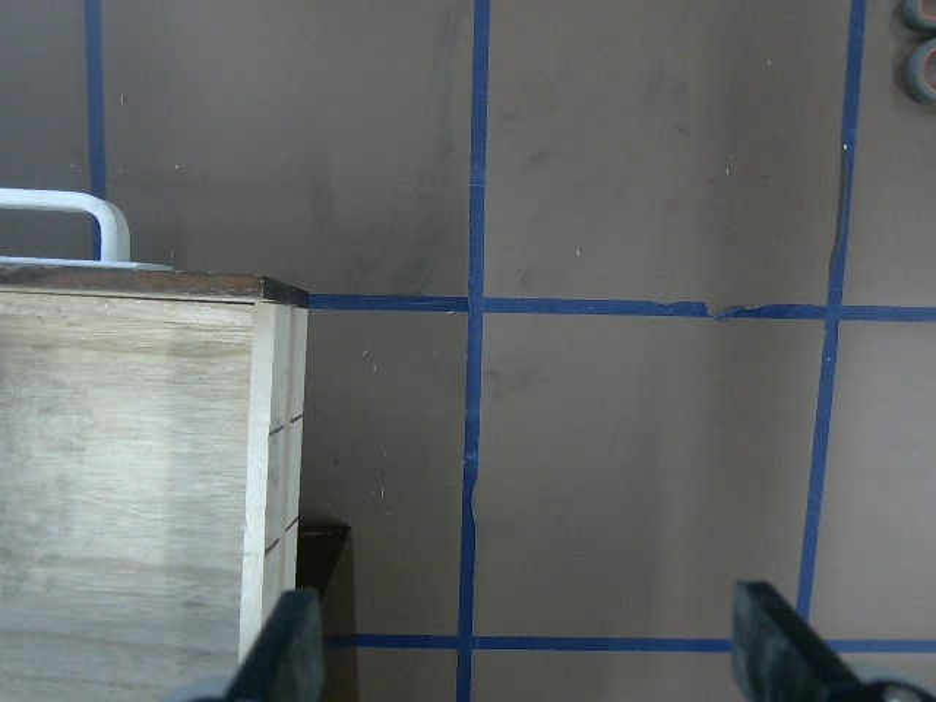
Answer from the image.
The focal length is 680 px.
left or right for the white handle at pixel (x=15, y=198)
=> left
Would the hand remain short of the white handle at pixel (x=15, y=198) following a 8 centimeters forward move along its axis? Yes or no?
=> yes
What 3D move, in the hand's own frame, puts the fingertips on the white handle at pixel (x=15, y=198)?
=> 21.3 centimeters to the left, 11.1 centimeters up, 14.6 centimeters forward
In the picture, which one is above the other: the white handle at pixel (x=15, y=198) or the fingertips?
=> the white handle at pixel (x=15, y=198)
